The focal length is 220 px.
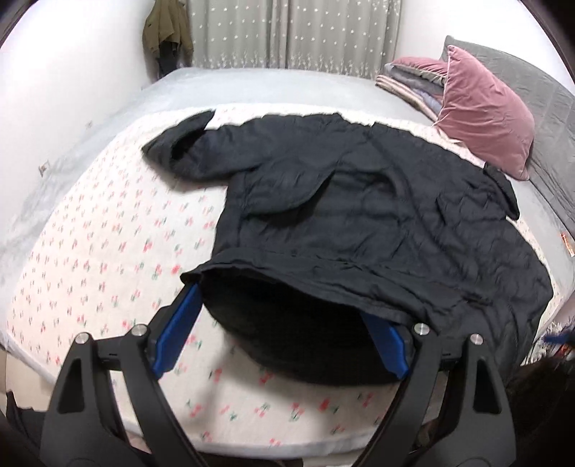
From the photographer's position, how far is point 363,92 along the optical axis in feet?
2.946

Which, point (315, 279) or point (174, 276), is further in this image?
point (174, 276)

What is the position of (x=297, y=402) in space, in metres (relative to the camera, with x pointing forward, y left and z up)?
(0.148, -0.016, -0.150)

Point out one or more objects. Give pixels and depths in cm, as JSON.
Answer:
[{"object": "bed", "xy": [107, 234], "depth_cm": 25.4}]

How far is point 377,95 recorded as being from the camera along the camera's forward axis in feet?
2.961

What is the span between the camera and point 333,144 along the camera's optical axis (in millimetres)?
358

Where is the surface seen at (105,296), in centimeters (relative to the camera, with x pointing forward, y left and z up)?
(19.4, 20.7, -8.0)

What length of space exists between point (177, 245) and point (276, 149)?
21.0 cm

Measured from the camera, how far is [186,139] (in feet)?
1.190

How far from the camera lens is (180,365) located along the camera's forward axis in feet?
0.530

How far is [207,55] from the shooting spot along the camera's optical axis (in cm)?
164.5

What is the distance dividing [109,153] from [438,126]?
1.082m

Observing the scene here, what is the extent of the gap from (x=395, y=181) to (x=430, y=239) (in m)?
0.104

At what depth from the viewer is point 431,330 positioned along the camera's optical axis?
0.064 m

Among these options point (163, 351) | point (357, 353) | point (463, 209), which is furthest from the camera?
point (463, 209)

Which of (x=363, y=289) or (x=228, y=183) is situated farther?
(x=228, y=183)

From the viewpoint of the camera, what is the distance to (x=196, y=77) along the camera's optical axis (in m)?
0.996

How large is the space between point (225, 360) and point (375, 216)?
9.54 inches
